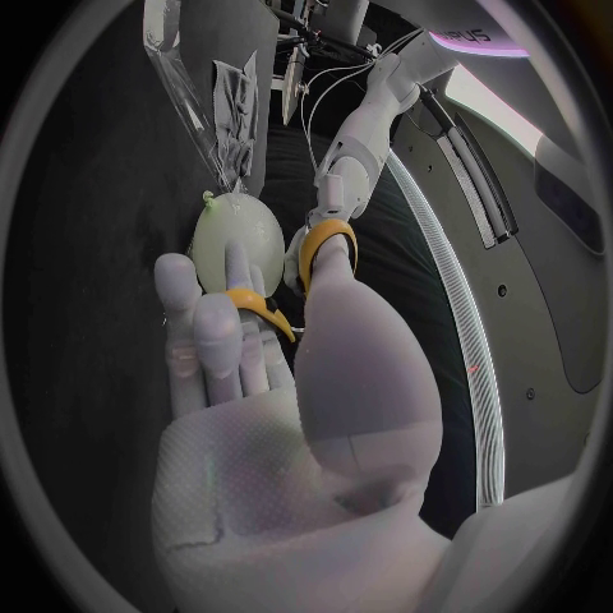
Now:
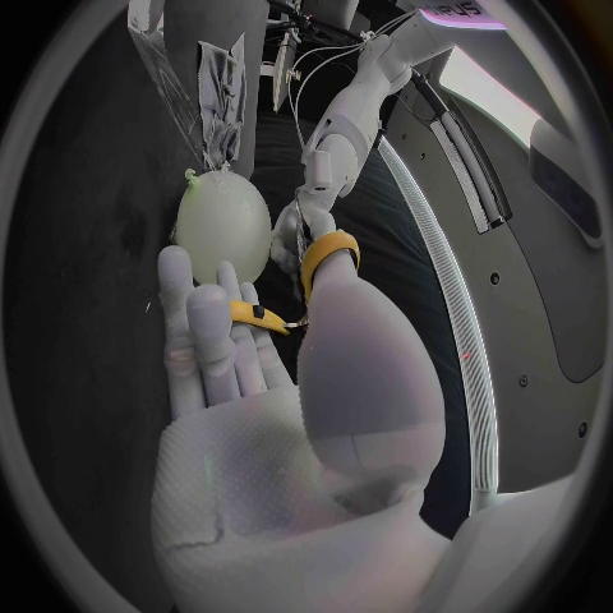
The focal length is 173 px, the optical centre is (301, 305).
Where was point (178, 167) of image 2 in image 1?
[194, 186]
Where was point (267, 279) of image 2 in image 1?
[279, 294]
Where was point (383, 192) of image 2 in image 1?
[391, 205]
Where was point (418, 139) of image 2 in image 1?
[425, 153]
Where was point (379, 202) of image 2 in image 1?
[388, 215]
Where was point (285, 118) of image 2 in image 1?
[294, 131]
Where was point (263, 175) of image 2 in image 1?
[273, 188]
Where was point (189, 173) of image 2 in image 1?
[207, 195]
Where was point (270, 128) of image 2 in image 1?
[279, 141]
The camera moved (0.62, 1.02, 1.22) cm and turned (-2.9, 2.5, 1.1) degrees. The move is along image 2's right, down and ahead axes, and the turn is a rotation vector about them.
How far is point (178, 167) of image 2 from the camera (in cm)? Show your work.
Match in image 1: (194, 186)
Lens distortion: too large to triangulate
Depth ≈ 19.4 cm
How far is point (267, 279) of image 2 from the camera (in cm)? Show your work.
Match in image 1: (279, 294)
Lens distortion: small
With the camera's turn undone = (279, 294) rotated by (2.9, -2.5, -1.1) degrees = (271, 286)
Parallax in y = 286 - 279 = 7 px, too small to triangulate
Depth ≈ 85.8 cm
